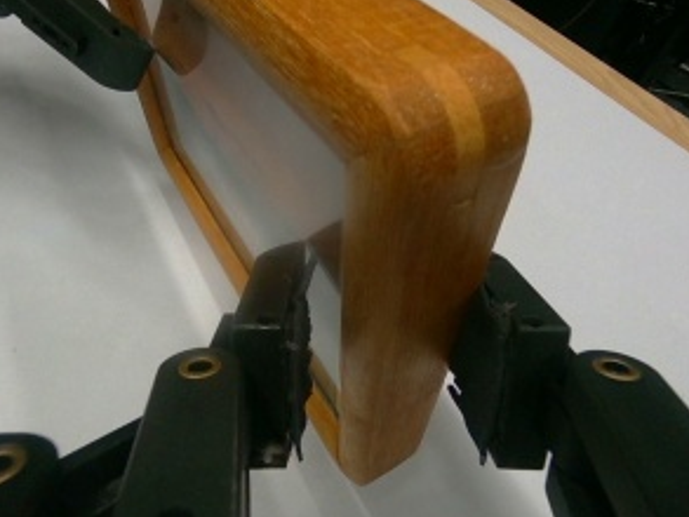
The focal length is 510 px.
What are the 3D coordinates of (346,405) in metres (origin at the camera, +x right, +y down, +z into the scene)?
(0.000, 0.028, 0.098)

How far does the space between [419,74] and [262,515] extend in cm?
14.2

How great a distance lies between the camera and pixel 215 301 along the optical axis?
0.661 feet

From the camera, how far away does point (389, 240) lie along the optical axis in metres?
0.067

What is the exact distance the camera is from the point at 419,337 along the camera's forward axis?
86 millimetres

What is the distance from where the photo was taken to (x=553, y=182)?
0.294 meters

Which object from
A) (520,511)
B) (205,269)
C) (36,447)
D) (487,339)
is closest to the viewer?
(36,447)

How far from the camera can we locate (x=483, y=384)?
8.3cm

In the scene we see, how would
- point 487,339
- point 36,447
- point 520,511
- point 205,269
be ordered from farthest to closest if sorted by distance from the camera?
point 205,269 > point 520,511 > point 487,339 > point 36,447

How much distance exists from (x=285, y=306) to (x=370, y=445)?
0.163 ft

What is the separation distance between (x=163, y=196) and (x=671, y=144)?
1.051ft

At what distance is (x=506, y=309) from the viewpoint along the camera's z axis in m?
0.080

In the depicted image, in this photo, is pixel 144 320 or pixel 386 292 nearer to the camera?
pixel 386 292

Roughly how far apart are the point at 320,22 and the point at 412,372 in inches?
2.38

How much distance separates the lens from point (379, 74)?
6.2 centimetres

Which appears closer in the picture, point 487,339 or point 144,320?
point 487,339

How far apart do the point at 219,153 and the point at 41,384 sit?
98 millimetres

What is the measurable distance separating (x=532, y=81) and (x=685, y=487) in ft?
1.193

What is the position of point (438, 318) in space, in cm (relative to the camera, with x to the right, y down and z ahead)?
(1.6, 1.0, 8.6)

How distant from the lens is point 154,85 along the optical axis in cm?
19.9

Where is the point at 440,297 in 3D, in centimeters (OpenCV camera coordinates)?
(1.5, 0.6, 8.2)

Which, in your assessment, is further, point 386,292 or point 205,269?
point 205,269

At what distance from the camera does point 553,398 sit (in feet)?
0.250
